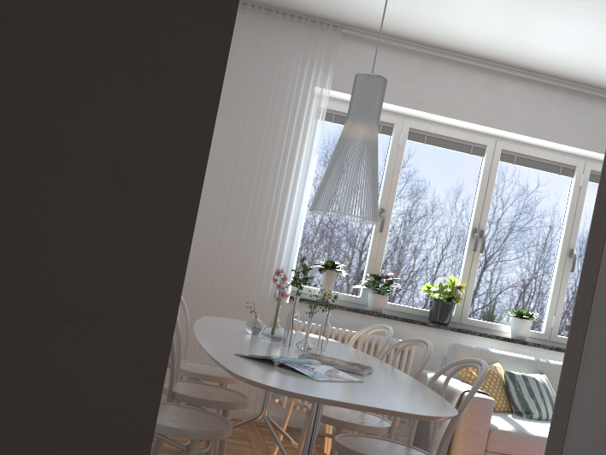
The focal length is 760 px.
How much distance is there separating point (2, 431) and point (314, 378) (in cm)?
192

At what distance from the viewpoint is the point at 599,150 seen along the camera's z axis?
5.90m

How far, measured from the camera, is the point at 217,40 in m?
0.69

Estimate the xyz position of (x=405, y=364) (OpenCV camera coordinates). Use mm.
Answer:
(741, 992, 5451)

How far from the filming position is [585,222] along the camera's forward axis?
242 inches

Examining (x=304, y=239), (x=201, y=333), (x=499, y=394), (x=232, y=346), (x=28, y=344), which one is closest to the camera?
(x=28, y=344)

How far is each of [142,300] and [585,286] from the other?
0.50 metres

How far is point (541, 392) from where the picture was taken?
507cm

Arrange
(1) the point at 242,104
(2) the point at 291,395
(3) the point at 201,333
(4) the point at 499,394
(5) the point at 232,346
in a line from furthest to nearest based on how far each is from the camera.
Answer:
(1) the point at 242,104
(4) the point at 499,394
(3) the point at 201,333
(5) the point at 232,346
(2) the point at 291,395

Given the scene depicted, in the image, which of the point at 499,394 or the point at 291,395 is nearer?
the point at 291,395

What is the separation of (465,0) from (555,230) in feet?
7.34

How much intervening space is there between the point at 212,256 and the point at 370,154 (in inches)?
96.9

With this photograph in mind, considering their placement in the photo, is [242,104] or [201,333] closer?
[201,333]

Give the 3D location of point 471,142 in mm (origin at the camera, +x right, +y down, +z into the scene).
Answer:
(1303, -655, 5972)

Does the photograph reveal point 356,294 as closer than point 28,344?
No

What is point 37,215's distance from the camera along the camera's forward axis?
66cm

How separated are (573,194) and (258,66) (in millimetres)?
2694

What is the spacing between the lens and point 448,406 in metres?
2.51

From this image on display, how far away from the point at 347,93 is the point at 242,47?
82cm

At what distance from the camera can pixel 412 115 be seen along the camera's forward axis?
583 centimetres

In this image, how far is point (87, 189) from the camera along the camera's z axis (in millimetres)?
663

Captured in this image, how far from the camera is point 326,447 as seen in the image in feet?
14.0

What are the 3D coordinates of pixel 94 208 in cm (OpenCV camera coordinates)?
(-18, -2, 66)
